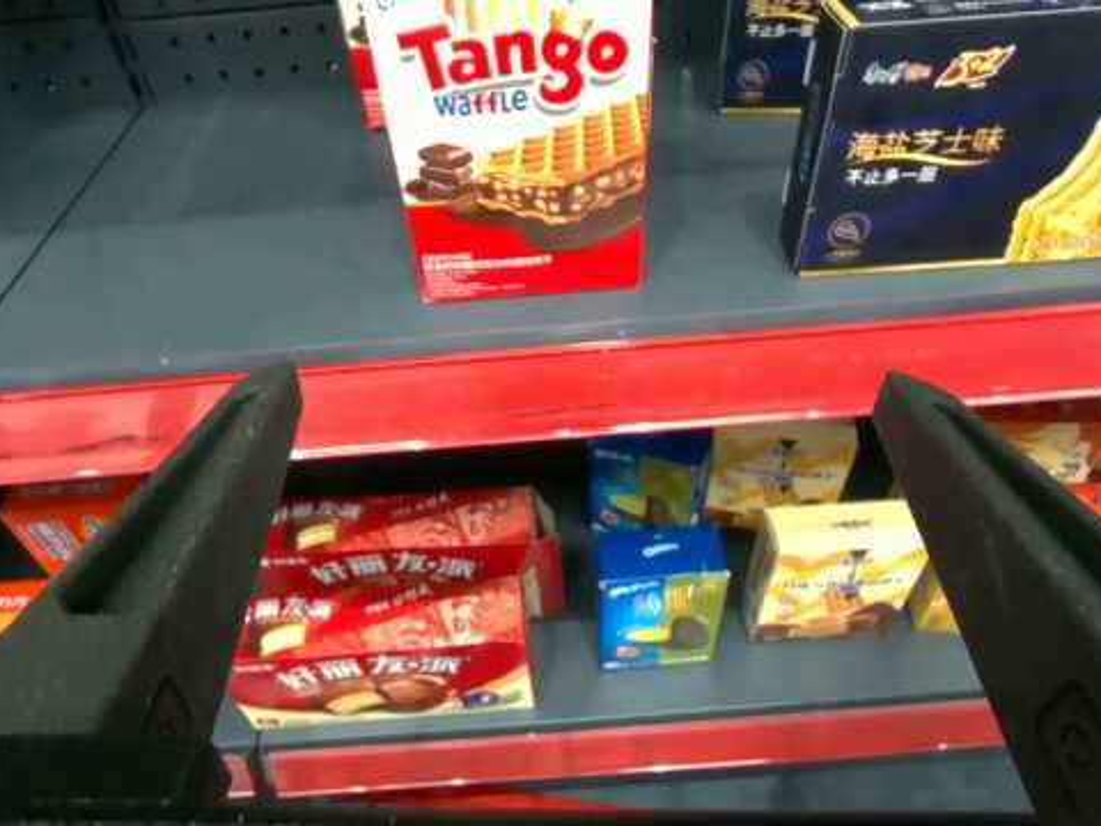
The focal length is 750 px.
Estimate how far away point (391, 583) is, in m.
0.535
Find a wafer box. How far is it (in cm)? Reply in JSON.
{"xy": [514, 76], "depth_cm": 24.3}
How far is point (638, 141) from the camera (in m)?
0.263
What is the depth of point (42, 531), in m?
0.564
